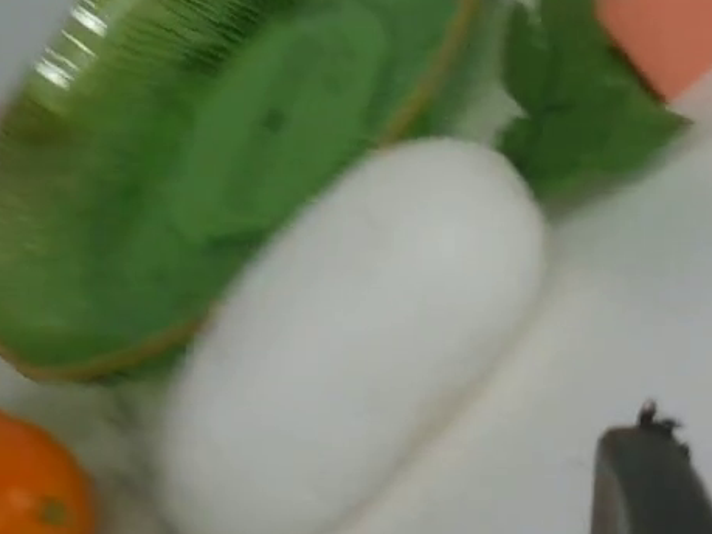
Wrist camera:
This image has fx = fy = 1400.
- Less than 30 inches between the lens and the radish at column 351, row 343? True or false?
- true
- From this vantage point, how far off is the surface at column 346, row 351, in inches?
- 13.6 inches
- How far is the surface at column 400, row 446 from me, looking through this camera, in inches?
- 14.2 inches
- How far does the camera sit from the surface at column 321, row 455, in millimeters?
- 354 millimeters
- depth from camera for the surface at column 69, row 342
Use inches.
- 18.9 inches
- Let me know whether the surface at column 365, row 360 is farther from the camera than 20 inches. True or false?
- false
